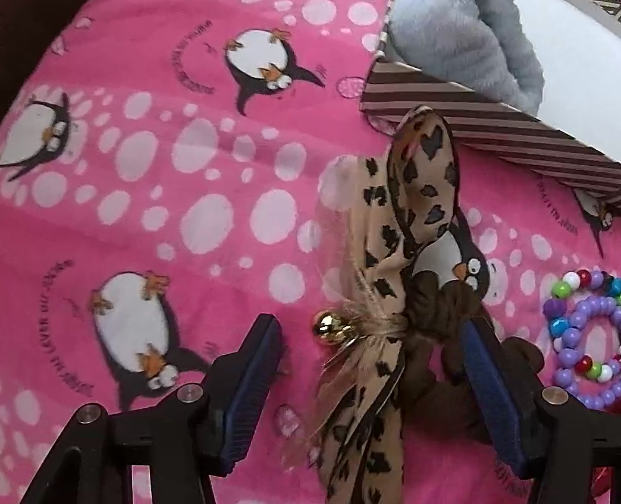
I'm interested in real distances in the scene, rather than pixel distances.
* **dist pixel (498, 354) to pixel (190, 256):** 4 inches
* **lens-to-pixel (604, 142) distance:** 7 inches
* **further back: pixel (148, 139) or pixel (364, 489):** pixel (148, 139)
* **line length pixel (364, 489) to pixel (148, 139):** 6 inches
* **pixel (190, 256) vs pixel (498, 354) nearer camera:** pixel (498, 354)
